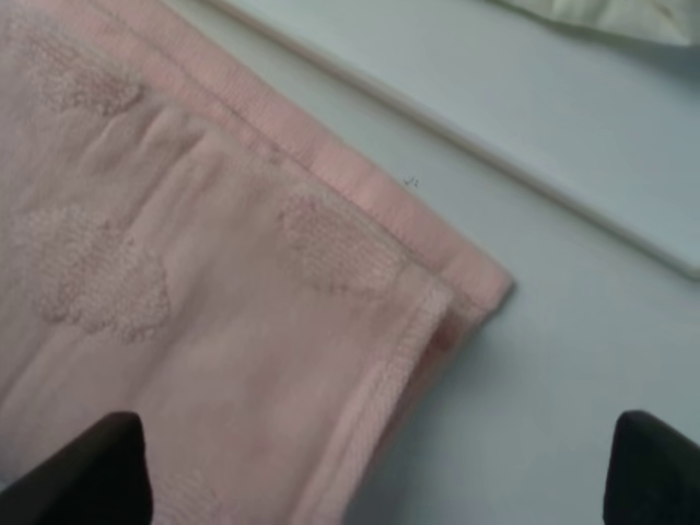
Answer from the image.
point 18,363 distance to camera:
18.3 cm
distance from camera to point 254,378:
19.0 cm
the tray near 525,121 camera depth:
22.7 cm
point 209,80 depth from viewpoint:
20.9 cm
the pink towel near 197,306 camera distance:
19.0 cm
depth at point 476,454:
20.8 cm
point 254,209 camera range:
19.5 cm
